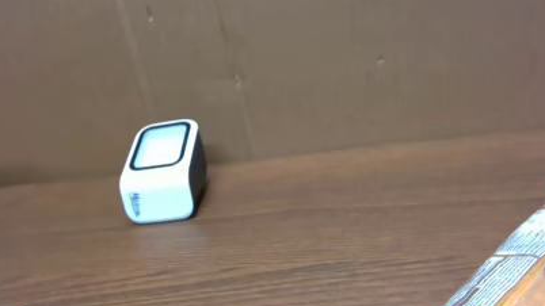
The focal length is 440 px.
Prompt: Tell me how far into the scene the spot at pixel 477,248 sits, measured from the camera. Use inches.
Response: Approx. 15.3 in.

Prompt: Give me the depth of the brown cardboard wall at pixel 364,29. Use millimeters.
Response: Approx. 564 mm.

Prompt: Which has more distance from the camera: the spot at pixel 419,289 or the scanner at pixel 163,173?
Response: The scanner at pixel 163,173.

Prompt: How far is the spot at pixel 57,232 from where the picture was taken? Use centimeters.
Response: Approx. 56.1 cm.

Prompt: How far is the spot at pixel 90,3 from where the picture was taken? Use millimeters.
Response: Approx. 605 mm.

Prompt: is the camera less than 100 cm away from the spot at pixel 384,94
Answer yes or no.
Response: Yes.

